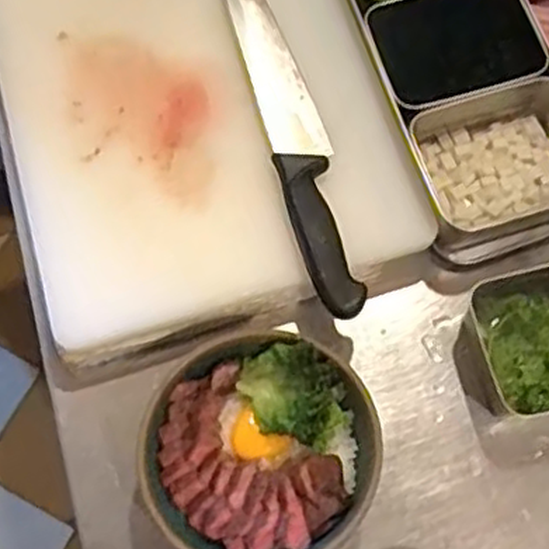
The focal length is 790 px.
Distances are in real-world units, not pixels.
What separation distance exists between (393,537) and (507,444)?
11.3 cm

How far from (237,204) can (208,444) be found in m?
0.182

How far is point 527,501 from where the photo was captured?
0.598 m

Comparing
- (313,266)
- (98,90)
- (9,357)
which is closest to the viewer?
(313,266)

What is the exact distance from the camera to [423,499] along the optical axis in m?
0.600

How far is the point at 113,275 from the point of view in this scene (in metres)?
0.617

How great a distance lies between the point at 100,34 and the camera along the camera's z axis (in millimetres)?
675

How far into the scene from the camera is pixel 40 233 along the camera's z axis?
0.635 metres

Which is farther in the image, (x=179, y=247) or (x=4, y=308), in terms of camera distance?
(x=4, y=308)

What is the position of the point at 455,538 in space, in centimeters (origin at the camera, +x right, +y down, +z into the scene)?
(13.4, 19.4, 59.1)

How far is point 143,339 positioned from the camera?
0.619 m

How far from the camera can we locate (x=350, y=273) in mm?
592

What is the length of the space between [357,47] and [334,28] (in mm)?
27

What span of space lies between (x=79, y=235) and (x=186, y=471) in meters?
0.204

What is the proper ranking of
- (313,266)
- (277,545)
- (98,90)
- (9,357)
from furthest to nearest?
(9,357), (98,90), (313,266), (277,545)

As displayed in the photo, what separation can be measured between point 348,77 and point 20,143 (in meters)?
0.285

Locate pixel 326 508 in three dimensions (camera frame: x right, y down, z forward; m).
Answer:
(0.035, 0.156, 0.539)

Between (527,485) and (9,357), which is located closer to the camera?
(527,485)

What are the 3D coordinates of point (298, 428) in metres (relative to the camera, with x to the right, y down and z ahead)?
(0.016, 0.104, 0.543)

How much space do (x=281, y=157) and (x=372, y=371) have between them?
18.4 cm

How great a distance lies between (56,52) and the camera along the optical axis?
0.676 meters

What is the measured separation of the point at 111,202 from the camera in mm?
636

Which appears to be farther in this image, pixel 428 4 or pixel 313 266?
pixel 428 4
